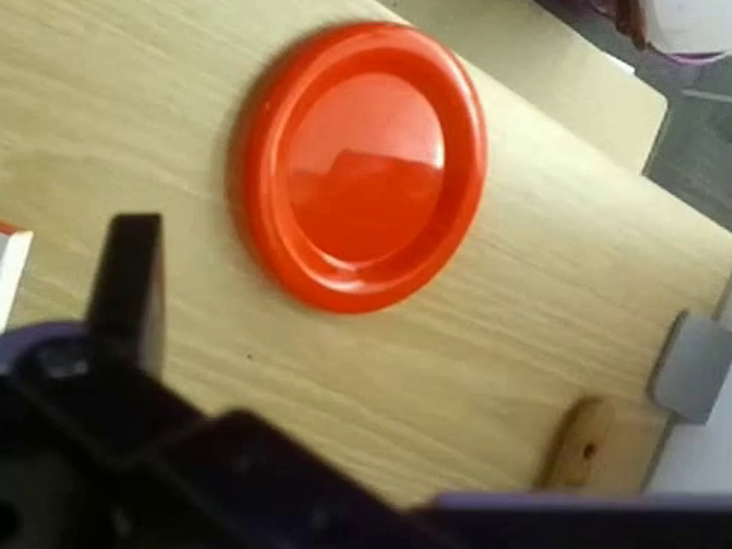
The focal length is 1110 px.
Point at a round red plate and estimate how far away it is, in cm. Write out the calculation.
Location: (362, 148)
Edges: (362, 23), (362, 311)
Span in the image = 311 - 23 = 288 px
Real span ≈ 13.5 cm
Depth = focal length × real span / span in the image = 1110 × 13.5 / 288 = 52.0 cm
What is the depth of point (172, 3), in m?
0.454
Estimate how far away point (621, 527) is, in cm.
9.4
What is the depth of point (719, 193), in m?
1.939
